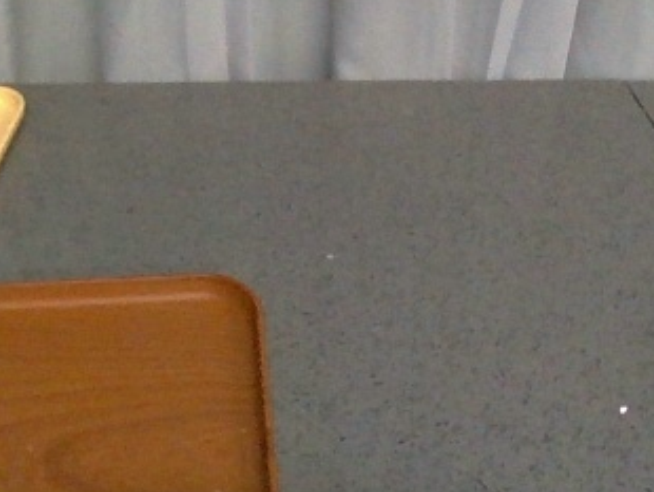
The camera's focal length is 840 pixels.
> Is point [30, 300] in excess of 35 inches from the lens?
no
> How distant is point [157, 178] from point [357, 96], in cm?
Approximately 18.4 centimeters.
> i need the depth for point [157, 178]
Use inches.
Somewhere near 22.0 inches.
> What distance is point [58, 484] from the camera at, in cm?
The camera is 36.8 centimeters from point [58, 484].
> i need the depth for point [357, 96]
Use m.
Its depth is about 0.655 meters.
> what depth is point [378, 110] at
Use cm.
It's 63.8 centimeters away.
